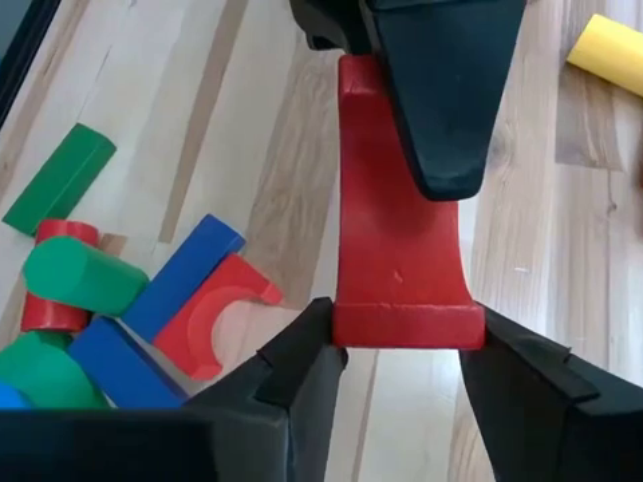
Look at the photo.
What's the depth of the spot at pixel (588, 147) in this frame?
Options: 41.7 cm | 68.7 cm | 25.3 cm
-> 25.3 cm
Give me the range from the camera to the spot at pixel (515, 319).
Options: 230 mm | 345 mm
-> 230 mm
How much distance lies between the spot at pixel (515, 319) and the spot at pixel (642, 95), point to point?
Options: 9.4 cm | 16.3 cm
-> 16.3 cm
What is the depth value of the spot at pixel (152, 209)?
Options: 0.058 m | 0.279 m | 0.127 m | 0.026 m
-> 0.279 m
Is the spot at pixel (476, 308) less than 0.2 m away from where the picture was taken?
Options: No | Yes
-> Yes
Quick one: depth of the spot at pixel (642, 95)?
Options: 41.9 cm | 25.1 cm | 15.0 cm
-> 25.1 cm
